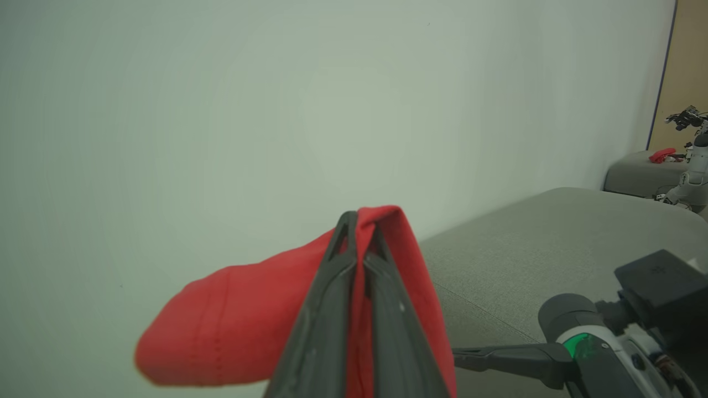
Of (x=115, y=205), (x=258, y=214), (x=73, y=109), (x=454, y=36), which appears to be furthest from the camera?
(x=454, y=36)

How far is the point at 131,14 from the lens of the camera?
319 mm

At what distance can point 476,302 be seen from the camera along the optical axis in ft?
1.698

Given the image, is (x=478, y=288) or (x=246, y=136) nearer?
(x=246, y=136)

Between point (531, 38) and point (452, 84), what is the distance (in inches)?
14.70

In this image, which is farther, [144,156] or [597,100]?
[597,100]

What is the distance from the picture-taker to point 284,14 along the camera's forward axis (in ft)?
1.377

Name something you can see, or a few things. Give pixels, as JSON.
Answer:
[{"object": "red fabric", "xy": [221, 336]}]

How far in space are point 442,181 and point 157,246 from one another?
2.224 feet

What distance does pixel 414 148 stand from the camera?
2.194 ft

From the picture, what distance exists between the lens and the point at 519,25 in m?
0.738

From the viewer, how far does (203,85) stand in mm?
390

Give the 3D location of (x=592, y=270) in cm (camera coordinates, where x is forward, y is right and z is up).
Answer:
(56.6, 50.7, -12.1)

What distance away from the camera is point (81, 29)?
29.6 centimetres

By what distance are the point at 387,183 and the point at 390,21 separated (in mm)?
341

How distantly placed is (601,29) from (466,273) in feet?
4.017

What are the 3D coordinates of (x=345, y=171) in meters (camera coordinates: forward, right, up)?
(0.581, -0.026, 0.091)

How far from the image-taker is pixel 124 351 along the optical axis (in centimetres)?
43.6
